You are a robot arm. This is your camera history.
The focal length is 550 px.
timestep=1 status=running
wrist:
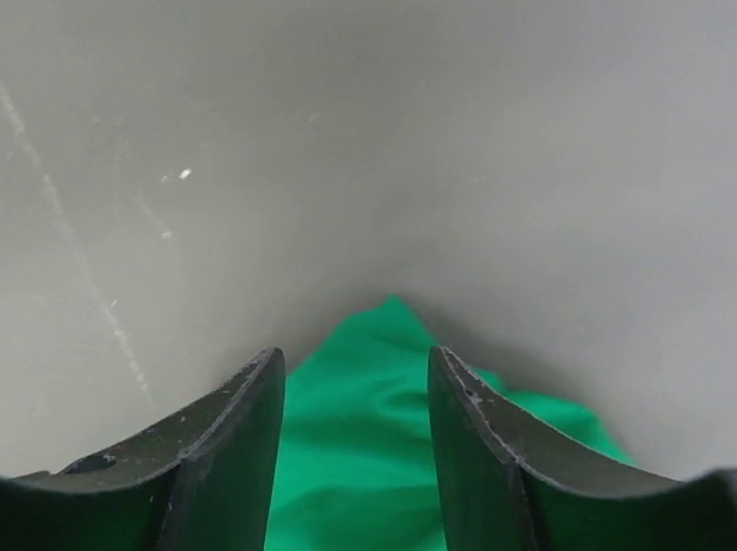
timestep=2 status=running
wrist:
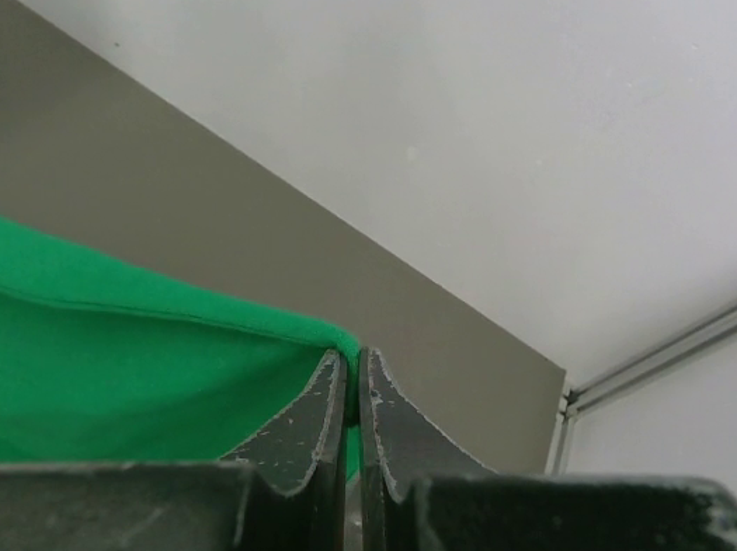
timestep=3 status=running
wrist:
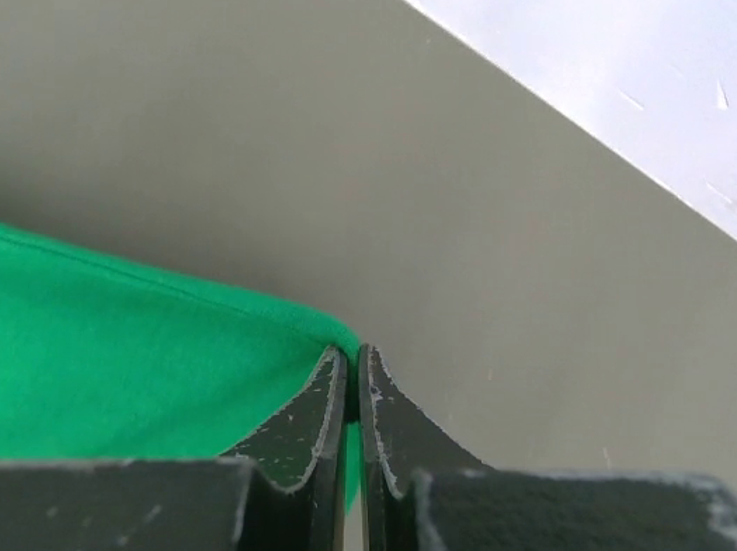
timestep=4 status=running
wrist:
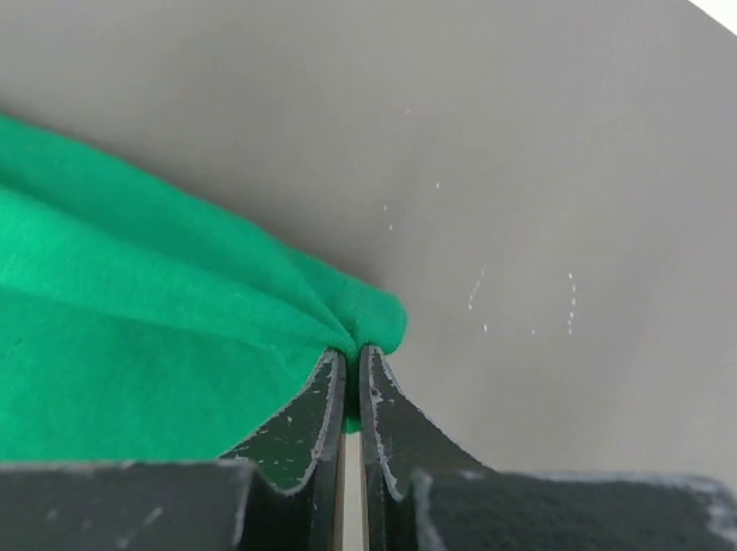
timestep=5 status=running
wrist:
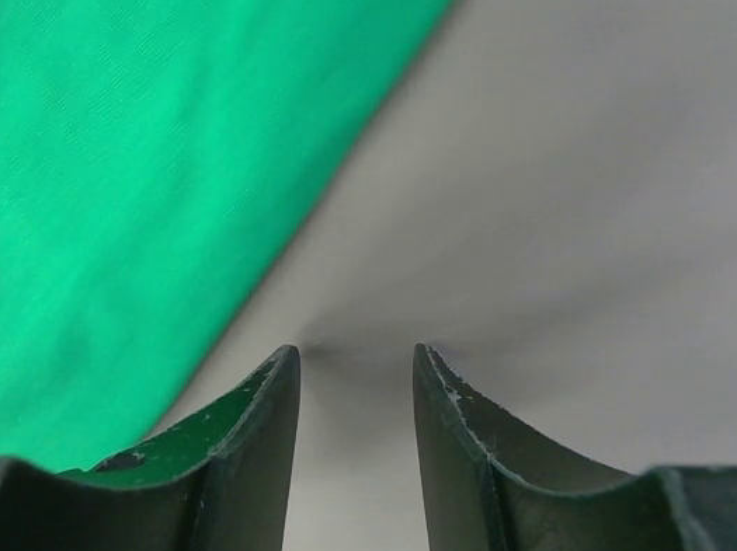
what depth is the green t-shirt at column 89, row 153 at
Roughly 0.132 m.

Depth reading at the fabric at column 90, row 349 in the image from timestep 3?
Roughly 0.195 m.

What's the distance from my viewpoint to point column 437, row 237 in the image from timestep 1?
Roughly 0.200 m.

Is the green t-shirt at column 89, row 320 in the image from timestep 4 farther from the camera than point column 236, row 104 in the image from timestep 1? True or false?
True.

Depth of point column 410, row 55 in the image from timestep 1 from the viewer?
Roughly 0.179 m.

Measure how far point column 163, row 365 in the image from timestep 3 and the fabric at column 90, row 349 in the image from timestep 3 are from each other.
Roughly 0.026 m.

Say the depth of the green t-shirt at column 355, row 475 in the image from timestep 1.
Roughly 0.207 m.

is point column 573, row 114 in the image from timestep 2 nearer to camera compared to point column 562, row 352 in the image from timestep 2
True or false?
True.

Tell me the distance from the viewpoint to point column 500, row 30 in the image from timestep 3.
Roughly 0.277 m.

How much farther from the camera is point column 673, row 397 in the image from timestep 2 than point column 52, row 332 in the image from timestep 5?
0.523 m.

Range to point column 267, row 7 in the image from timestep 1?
Roughly 0.167 m.

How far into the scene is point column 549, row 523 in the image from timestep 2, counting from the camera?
Roughly 0.032 m.

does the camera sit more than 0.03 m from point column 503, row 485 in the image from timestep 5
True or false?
True.

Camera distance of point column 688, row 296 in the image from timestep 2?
Roughly 0.670 m.

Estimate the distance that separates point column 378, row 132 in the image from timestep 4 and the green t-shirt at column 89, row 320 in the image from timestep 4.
Roughly 0.139 m.

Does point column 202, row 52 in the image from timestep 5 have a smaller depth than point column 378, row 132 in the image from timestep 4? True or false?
True.

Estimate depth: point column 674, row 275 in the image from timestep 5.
Roughly 0.143 m.

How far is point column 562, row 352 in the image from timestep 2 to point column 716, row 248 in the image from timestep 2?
Roughly 0.270 m.

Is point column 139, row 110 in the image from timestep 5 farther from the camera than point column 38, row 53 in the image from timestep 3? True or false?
False.

